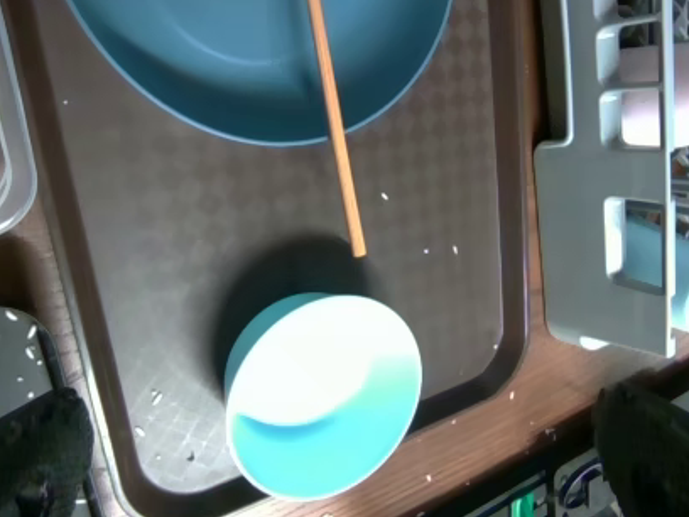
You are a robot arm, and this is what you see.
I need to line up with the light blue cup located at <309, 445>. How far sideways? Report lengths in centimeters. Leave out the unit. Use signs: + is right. -1.7
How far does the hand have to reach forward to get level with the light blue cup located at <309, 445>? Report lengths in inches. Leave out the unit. 6.8
